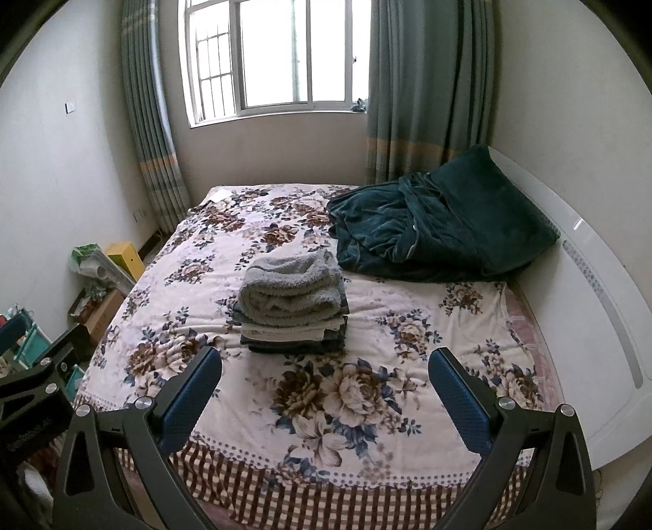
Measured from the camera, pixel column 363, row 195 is 115.9 cm away.
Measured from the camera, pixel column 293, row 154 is 165.9 cm away.
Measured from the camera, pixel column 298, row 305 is 62.8 cm away.
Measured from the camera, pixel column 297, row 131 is 154.7 cm away.
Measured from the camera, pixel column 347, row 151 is 161.1 cm away.
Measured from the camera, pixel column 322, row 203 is 137.4 cm away.
